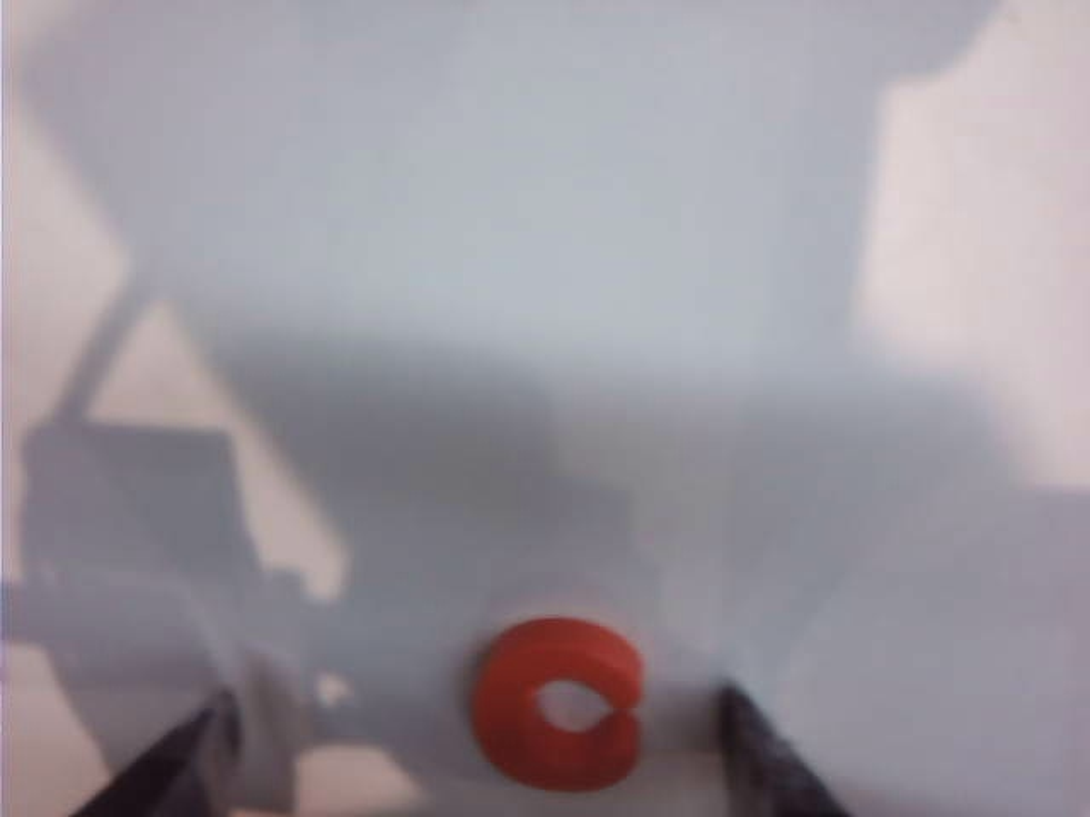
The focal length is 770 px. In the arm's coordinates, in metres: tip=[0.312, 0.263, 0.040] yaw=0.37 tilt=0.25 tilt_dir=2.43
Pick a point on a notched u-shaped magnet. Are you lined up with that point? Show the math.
Notched u-shaped magnet: at (542, 651)
Spot straight below the gripper: (489, 684)
Offset right in the image ~ 0.007 m
Offset up in the image ~ 0.006 m
Image right, in the arm's axes = (cos(yaw), sin(yaw)) = (cos(0.37), sin(0.37)) = (0.932, 0.362)
Image up, in the arm's axes = (-sin(yaw), cos(yaw)) = (-0.362, 0.932)
Move = offset right * image right + offset up * image up = 0.007 * (0.932, 0.362) + 0.006 * (-0.362, 0.932) = (0.004, 0.008) m
Goal = tip + move = (0.312, 0.263) + (0.004, 0.008) = (0.316, 0.271) m
Distance to move = sqrt(0.004**2 + 0.008**2) = 0.009 m
Lined up (within 0.02 m)? 0.009 < 0.02, so yes
